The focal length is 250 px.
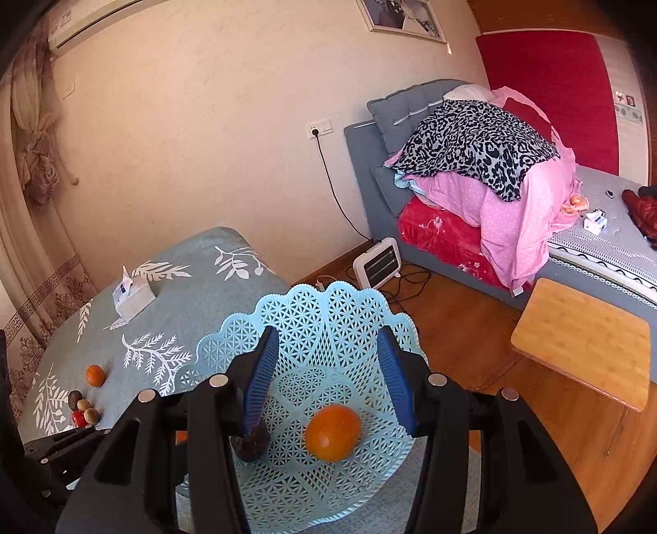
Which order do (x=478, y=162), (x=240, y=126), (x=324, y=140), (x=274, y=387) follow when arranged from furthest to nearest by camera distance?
1. (x=324, y=140)
2. (x=240, y=126)
3. (x=478, y=162)
4. (x=274, y=387)

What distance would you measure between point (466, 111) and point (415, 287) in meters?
1.056

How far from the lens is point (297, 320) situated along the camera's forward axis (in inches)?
9.67

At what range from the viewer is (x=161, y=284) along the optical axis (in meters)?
0.497

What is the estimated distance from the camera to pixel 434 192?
115.9 centimetres

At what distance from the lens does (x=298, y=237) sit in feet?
4.958

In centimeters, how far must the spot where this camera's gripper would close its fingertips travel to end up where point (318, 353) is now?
11.0

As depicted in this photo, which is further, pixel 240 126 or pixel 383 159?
pixel 383 159

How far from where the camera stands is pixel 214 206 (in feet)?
3.935

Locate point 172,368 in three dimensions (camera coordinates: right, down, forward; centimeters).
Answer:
(-20.7, 13.4, 27.9)

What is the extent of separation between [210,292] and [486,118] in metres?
1.417

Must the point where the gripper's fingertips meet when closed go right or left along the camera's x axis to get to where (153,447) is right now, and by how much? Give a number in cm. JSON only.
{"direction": "left", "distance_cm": 4.8}

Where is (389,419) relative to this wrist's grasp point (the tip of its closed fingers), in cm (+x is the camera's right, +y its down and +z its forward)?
(4.0, 6.0, 0.9)

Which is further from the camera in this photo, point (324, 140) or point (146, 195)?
point (324, 140)

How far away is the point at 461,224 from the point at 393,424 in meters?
1.172

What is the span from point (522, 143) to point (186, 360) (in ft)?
4.225

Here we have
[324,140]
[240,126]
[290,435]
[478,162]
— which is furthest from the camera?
[324,140]

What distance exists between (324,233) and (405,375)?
1536 millimetres

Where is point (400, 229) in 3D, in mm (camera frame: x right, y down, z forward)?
(438, -238, 1421)

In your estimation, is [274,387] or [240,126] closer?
[274,387]

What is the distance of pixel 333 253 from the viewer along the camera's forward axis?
167.8 cm

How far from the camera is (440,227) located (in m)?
1.175

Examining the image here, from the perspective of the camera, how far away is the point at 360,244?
5.750 ft

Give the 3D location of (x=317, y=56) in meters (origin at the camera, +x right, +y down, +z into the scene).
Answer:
(-0.047, -1.319, 1.155)

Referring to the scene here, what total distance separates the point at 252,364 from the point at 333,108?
162.0 cm

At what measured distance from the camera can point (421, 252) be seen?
1.364 metres

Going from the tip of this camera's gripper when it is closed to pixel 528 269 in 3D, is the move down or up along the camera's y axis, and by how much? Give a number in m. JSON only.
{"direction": "up", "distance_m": 0.038}
